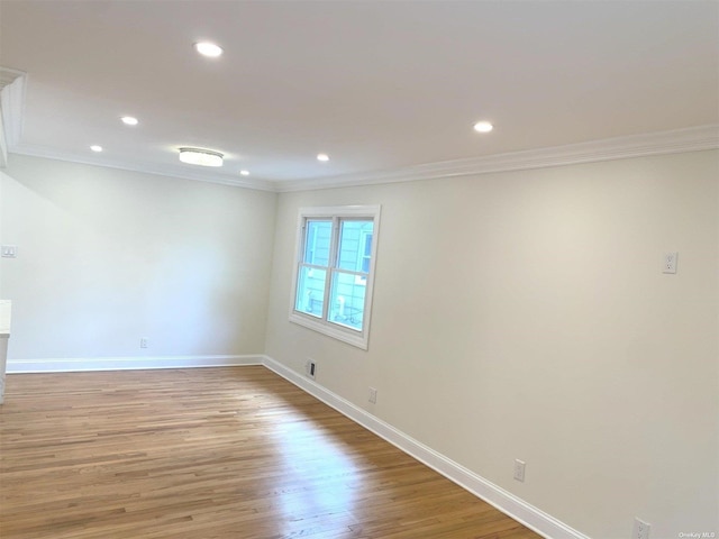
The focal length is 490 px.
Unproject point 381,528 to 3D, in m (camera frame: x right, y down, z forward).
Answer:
(0.13, 1.52, 2.85)

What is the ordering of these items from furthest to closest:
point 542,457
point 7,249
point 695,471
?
1. point 7,249
2. point 542,457
3. point 695,471

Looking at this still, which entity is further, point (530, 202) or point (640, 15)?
point (530, 202)

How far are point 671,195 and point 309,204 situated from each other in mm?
3955

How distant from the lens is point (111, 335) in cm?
558

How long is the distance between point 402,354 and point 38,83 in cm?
316

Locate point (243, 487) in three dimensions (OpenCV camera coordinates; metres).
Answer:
(-0.76, 1.43, 3.19)

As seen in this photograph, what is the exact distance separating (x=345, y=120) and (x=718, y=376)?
231 centimetres

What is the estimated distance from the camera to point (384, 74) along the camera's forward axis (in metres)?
2.06

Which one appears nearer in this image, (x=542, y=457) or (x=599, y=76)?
(x=599, y=76)

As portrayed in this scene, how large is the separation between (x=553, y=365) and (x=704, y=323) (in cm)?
88

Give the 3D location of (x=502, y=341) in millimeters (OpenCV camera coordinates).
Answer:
(983, 497, 3344)

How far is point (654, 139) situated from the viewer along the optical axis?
2.54m

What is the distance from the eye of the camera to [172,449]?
12.1ft

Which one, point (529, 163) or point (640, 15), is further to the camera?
point (529, 163)

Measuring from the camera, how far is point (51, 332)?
5258mm

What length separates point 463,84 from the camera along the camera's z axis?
2084 mm

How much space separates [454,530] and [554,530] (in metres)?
0.60

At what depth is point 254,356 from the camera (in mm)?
6504

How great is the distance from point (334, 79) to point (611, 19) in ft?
3.72

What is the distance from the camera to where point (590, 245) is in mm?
2861

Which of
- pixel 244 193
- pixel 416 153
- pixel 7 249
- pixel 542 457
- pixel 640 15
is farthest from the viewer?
pixel 244 193

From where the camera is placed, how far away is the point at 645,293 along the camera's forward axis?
8.47 ft
